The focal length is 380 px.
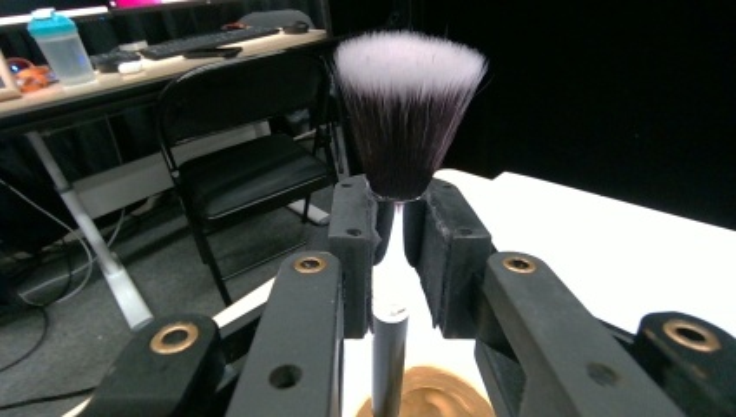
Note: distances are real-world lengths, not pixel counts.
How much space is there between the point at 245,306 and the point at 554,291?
36.4 centimetres

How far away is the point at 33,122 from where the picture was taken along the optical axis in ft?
2.340

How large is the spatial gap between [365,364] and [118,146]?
165.0 cm

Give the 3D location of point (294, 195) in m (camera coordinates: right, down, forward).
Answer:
(-0.206, -0.037, 1.054)

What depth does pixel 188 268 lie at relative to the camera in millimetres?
1462

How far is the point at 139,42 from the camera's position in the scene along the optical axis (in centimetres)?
135.4

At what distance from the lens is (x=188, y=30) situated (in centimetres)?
158.6

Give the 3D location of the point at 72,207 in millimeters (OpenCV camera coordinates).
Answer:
(-965, -4, 1217)

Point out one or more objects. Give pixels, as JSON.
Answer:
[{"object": "makeup brush", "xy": [403, 122]}]

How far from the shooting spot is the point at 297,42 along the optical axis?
111.3cm

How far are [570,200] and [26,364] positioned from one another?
1.543m

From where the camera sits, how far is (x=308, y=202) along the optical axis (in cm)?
148.1

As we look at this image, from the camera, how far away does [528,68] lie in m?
1.012

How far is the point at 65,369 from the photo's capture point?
1.121m

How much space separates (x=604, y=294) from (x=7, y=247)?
188.1cm

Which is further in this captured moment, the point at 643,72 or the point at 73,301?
the point at 73,301

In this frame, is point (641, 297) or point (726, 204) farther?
point (726, 204)

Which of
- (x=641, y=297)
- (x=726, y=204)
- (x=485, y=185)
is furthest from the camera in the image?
(x=726, y=204)
